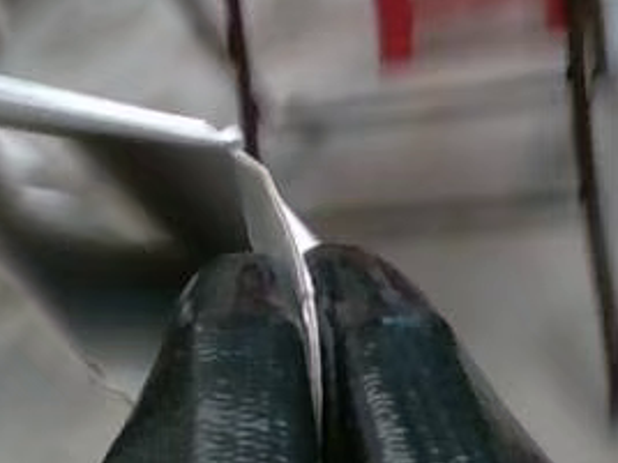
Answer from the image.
proximity winner the spot at (116,448) vs the spot at (310,259): the spot at (116,448)
greater camera distance (the spot at (282,438), the spot at (139,201)): the spot at (139,201)
the spot at (224,365) depth: 6.8 centimetres
the spot at (413,323) range from camera: 7.5 centimetres
the spot at (388,445) distance from viewpoint: 6.4 centimetres
